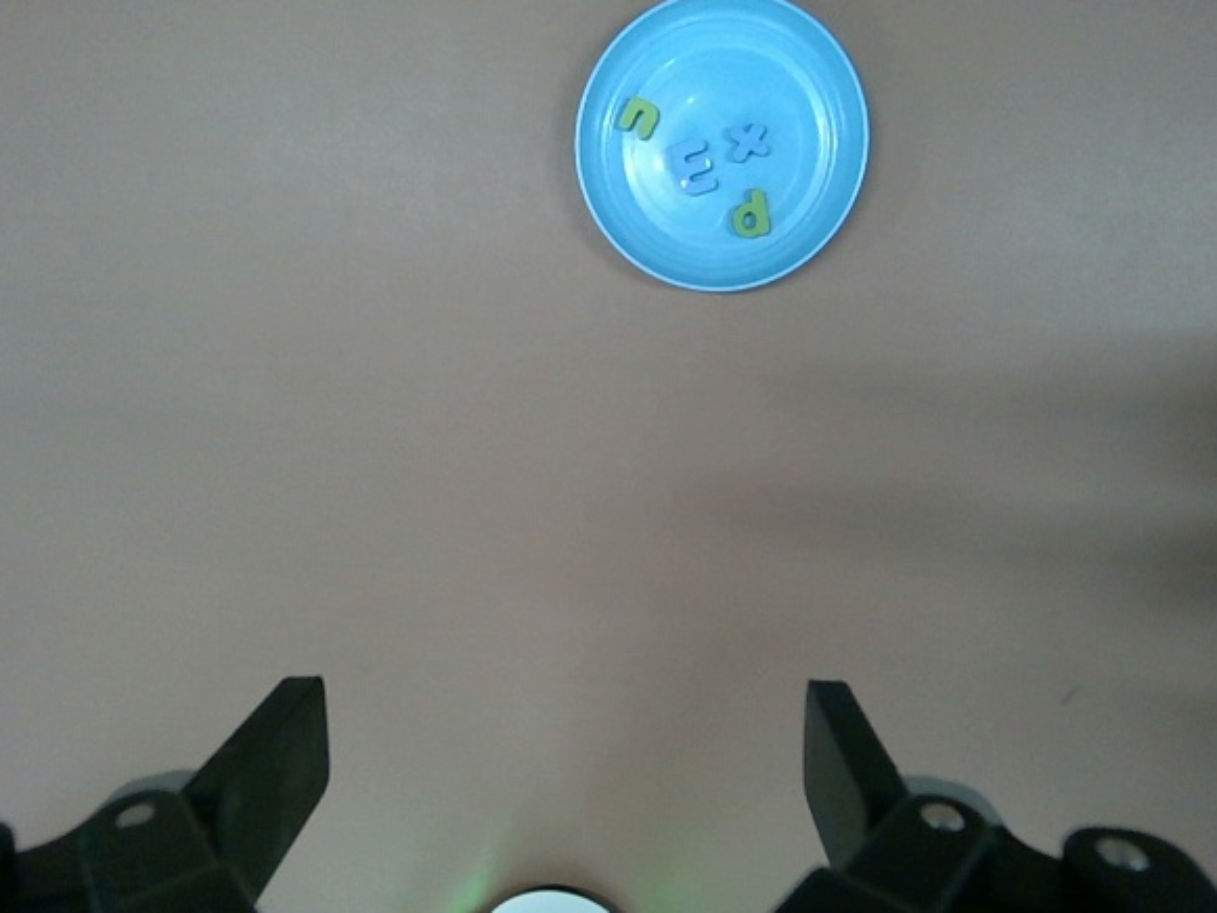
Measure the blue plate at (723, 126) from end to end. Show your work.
Physical span ≈ 19.8 cm
Edge pixels: (616, 245), (828, 33)
Apparent span = √((828 − 616)² + (245 − 33)²) = 300 px
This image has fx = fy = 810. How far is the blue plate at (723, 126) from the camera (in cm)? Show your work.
Depth = focal length × physical span ÷ apparent span = 810 × 19.8 ÷ 300 = 53.5 cm
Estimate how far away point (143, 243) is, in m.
0.618
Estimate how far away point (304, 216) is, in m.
0.606
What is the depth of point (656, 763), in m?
0.680
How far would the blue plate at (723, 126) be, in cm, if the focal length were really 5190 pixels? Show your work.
Depth = focal length × physical span ÷ apparent span = 5190 × 19.8 ÷ 300 = 342.5 cm
